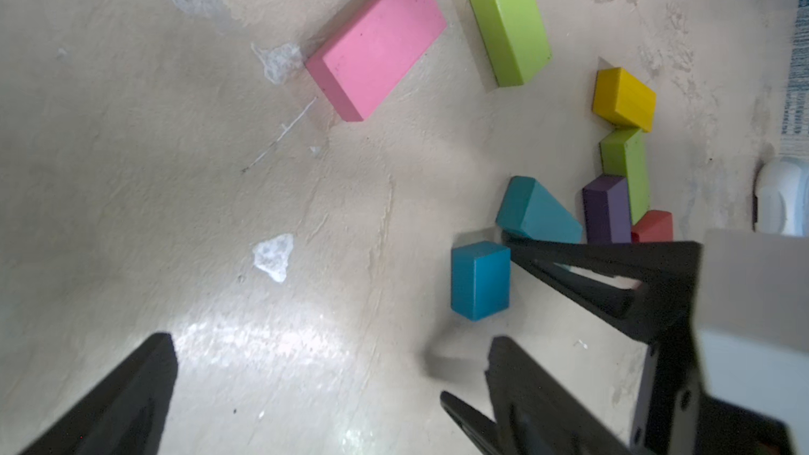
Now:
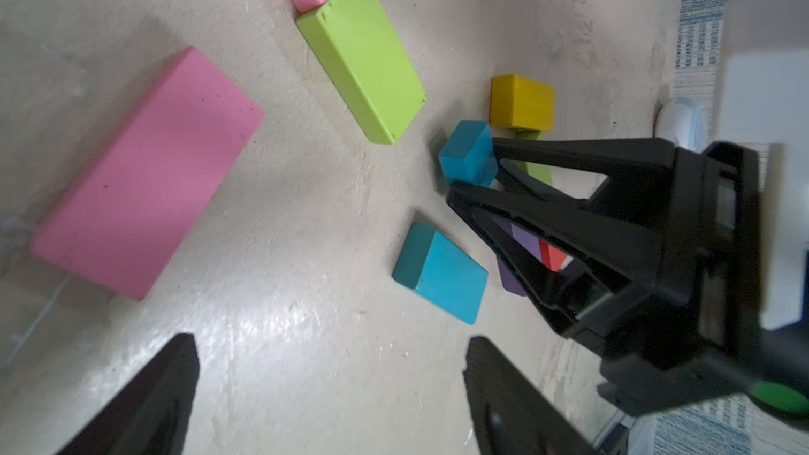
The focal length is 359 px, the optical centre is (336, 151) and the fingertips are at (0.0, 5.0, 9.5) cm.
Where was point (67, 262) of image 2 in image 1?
[336, 73]
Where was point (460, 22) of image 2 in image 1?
[576, 15]
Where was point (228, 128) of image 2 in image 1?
[426, 25]
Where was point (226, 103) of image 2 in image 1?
[428, 8]
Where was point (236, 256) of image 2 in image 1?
[402, 133]
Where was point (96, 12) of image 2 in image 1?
out of view
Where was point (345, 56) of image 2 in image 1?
[499, 4]
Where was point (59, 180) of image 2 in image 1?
[321, 35]
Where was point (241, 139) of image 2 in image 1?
[432, 36]
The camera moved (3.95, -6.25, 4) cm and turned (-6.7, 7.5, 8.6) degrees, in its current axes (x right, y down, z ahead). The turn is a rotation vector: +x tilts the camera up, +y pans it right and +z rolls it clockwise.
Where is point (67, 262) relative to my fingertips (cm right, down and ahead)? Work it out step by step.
In image 1: (336, 73)
Lens distortion: small
Without the rotation = (336, 73) rotated by (6.7, -7.5, -8.6) degrees = (273, 31)
Parallax in y = 31 - 262 = -231 px
Pixels from centre = 31 - 151 = -120 px
Depth = (focal length · move down - pixels from centre · move ahead) / parallax = (359 · (-6.25) - (-120) · 4) / (-231) = (-2243.75 - (-480)) / (-231) = -1763.75 / (-231) = 7.6 cm
Right of the camera ≈ -5.7 cm
Down from the camera ≈ 2.2 cm
Offset = (right, down, depth) - fingertips = (-5.7, 2.2, 7.6) - (0.0, 5.0, 9.5) = (-5.7, -2.8, -1.9) cm
Would the fingertips close on that exact spot? no
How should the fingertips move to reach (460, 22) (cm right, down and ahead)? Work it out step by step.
In image 1: (576, 15)
Lens distortion: small
Without the rotation = (576, 15) rotated by (6.7, -7.5, -8.6) degrees = (499, -54)
Parallax in y = -54 - 22 = -76 px
Pixels from centre = -54 - 151 = -205 px
Depth = (focal length · move down - pixels from centre · move ahead) / parallax = (359 · (-6.25) - (-205) · 4) / (-76) = (-2243.75 - (-820)) / (-76) = -1423.75 / (-76) = 18.7 cm
Right of the camera ≈ 6.5 cm
Down from the camera ≈ -6.3 cm
Offset = (right, down, depth) - fingertips = (6.5, -6.3, 18.7) - (0.0, 5.0, 9.5) = (6.5, -11.3, 9.2) cm
Would the fingertips close on that exact spot? no
